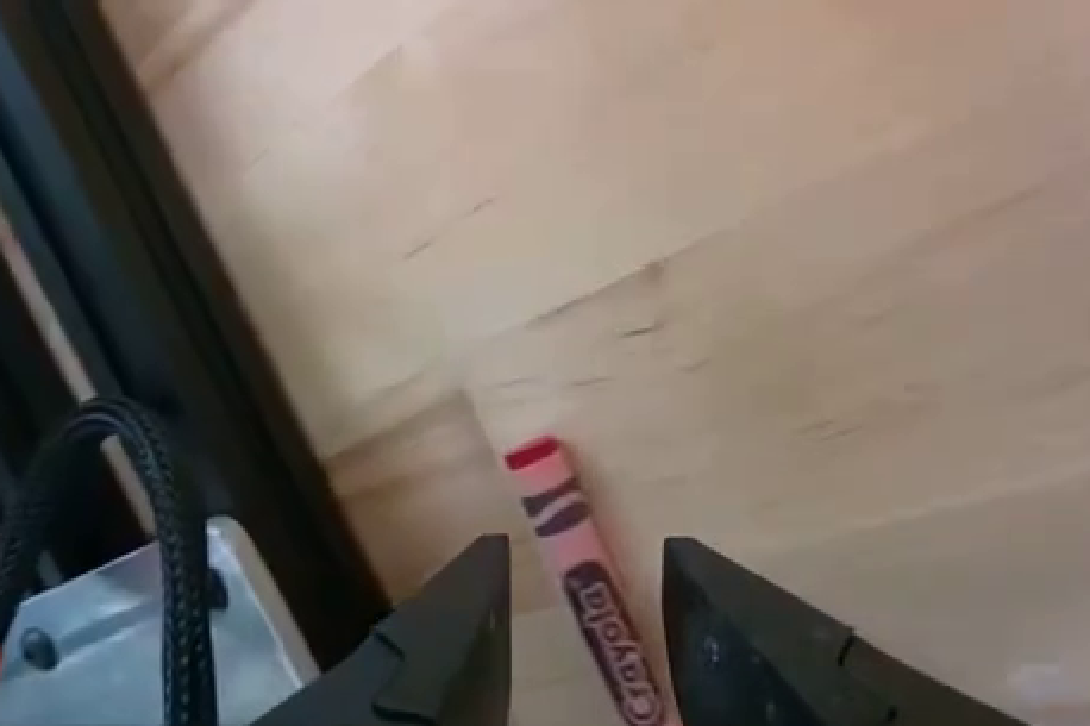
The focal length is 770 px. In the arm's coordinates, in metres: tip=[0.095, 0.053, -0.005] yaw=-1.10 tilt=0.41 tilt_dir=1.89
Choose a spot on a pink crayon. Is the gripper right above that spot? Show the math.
Pink crayon: pixel (577, 560)
Spot straight below the gripper: (611, 541)
Error right in the image ≈ -0.005 m
Error up in the image ≈ -0.003 m
Image right, in the arm's axes = (cos(yaw), sin(yaw)) = (cos(-1.10), sin(-1.10)) = (0.454, -0.891)
Image up, in the arm's axes = (-sin(yaw), cos(yaw)) = (0.891, 0.454)
Move = error right × image right + error up × image up = -0.005 × (0.454, -0.891) + (-0.003) × (0.891, 0.454) = (-0.005, 0.003) m
Target = tip + move = (0.095, 0.053) + (-0.005, 0.003) = (0.090, 0.056) m
Length of the move = √((-0.005)² + 0.003²) = 0.006 m
Lined up (within 0.02 m)? 0.006 < 0.02, so yes
